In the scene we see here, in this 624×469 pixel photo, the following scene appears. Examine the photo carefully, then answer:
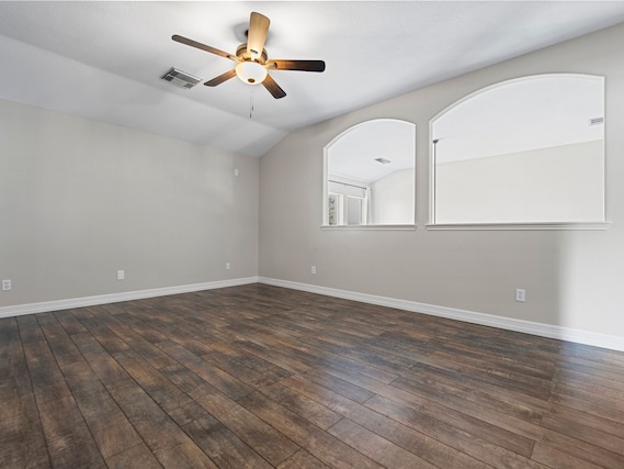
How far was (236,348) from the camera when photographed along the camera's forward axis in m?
2.51

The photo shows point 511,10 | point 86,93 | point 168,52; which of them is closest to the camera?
point 511,10

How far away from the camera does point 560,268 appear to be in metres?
2.83

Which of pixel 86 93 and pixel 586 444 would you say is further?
pixel 86 93

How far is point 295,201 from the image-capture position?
5.31 metres

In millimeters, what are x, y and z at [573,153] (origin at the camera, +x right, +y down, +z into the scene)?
(5164, -1608, 5951)

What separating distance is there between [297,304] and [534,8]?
3.79m

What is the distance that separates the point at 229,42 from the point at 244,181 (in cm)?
314

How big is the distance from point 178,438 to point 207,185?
14.3 feet

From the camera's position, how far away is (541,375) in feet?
6.89

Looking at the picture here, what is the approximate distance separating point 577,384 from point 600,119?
4.99 m

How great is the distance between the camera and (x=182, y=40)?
2.20 m

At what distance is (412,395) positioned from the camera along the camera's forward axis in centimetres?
182

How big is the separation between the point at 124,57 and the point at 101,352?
112 inches

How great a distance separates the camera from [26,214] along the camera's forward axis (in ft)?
11.3

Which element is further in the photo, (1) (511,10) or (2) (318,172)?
(2) (318,172)

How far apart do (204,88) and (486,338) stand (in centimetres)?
419

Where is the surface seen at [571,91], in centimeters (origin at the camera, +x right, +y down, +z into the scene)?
(351, -193, 406)

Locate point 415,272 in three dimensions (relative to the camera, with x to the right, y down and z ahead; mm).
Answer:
(1304, 488, 3778)

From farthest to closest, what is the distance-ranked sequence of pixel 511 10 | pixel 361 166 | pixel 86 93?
pixel 361 166 > pixel 86 93 > pixel 511 10

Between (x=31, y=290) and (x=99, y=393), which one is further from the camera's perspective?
(x=31, y=290)

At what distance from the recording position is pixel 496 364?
2276 millimetres

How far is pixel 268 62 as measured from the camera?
2562 mm
